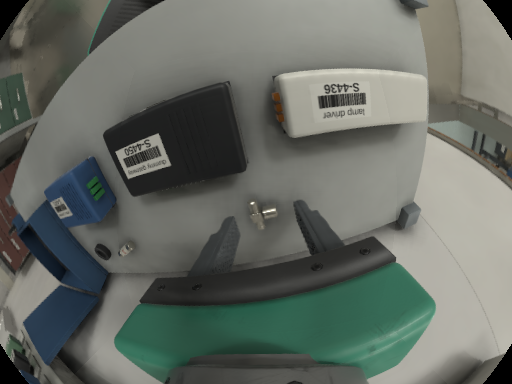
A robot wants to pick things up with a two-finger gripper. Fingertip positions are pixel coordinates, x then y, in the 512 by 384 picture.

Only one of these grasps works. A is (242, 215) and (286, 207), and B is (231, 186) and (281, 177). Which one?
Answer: A

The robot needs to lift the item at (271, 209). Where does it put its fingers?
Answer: [[241, 214], [286, 206]]

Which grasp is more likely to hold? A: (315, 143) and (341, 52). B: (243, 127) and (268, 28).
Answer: A

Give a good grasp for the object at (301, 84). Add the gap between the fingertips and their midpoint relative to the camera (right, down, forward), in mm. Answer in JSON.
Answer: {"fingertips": [[350, 57], [357, 131]], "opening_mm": 70, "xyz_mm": [87, -84, 124]}

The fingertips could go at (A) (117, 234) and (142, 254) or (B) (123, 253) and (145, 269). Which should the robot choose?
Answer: A

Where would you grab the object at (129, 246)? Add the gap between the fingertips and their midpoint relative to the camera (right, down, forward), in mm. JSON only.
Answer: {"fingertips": [[118, 241], [135, 253]], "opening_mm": 36, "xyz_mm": [-210, 91, 230]}

